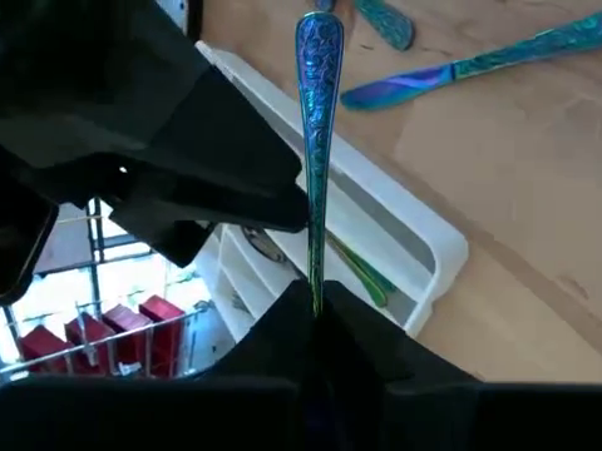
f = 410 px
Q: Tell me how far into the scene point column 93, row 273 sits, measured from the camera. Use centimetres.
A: approximately 353.1 centimetres
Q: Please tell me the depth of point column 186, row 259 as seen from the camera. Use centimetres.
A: approximately 20.1 centimetres
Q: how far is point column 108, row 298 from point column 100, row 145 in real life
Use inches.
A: approximately 150.4 inches
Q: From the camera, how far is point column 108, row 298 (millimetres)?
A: approximately 3483 millimetres
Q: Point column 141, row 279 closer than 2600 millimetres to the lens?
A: no
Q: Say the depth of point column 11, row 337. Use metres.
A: approximately 2.966 metres
